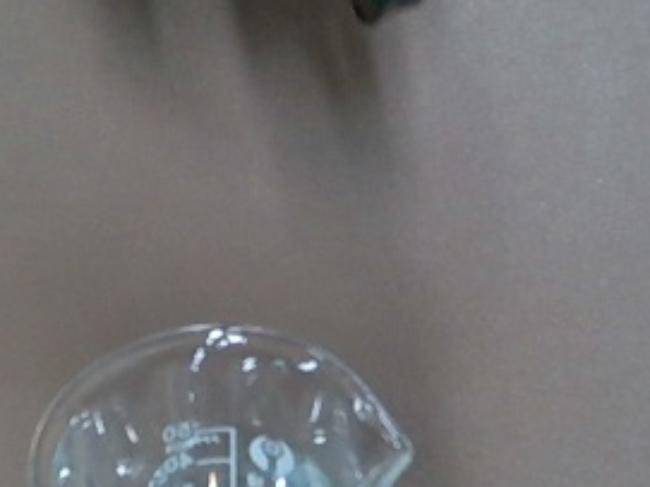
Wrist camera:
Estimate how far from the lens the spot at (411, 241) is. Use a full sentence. Along the camera's viewing axis, the spot at (411, 241) is 313 millimeters out.
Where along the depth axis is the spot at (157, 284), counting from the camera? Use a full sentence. In this image, the depth of the spot at (157, 284) is roughly 327 millimeters.
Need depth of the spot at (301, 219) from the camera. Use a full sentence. The spot at (301, 219) has a depth from the camera of 318 millimeters.
